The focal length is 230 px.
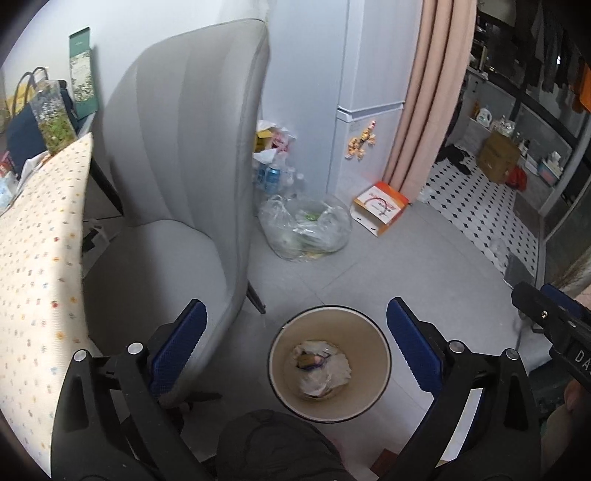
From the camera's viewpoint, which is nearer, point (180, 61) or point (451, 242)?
point (180, 61)

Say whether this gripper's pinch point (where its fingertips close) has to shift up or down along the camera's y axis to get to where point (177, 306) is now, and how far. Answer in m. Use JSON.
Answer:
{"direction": "down", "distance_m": 0.108}

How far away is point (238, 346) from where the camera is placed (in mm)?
758

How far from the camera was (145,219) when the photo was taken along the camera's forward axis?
1.719 feet

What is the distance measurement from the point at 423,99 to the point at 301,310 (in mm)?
1049

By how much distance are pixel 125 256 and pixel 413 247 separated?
1.189 meters

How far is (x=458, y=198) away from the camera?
1326mm

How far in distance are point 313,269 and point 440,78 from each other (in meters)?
1.015

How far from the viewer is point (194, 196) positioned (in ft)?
1.482

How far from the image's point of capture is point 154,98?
1.136 feet

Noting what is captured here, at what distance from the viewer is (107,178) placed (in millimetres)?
664

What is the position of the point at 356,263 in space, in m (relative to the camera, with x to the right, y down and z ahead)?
(0.273, 0.117, 0.989)

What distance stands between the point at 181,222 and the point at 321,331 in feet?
1.495

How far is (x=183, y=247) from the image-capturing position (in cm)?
49.2

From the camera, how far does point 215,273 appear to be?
457 mm

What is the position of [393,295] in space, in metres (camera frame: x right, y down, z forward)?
(0.424, 0.251, 0.891)

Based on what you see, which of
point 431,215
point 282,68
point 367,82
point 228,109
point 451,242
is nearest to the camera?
point 228,109

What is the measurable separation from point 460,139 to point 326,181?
84.08 inches

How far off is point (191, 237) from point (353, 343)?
1.575 ft

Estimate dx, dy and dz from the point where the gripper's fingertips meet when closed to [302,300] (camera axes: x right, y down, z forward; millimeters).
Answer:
(30, 218, 747)

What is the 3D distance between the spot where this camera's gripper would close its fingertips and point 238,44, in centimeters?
31.7

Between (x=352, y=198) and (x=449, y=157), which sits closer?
(x=352, y=198)

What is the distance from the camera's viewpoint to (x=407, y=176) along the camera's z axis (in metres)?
1.071

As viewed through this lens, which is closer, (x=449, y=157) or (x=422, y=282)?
(x=422, y=282)

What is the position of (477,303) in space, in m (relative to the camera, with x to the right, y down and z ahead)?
(0.928, 0.339, 0.845)

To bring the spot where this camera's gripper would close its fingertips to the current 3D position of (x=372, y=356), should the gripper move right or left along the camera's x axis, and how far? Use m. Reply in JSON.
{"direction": "right", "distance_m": 0.176}

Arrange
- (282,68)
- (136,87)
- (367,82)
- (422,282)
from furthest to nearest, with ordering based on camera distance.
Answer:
(422,282) → (282,68) → (367,82) → (136,87)
